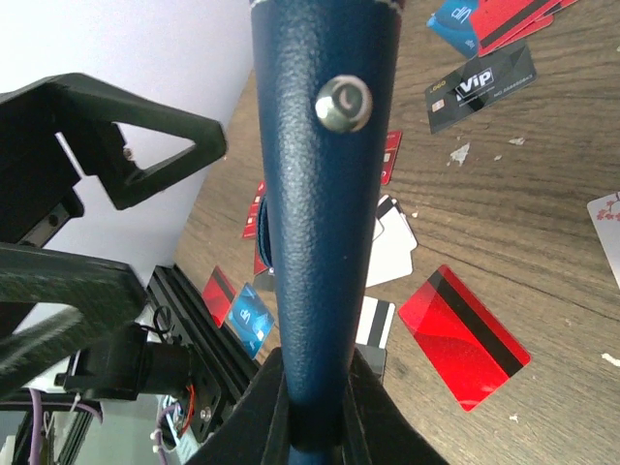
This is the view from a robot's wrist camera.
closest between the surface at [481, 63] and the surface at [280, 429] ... The surface at [280, 429]
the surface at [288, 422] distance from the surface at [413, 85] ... 351 mm
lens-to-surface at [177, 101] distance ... 692 mm
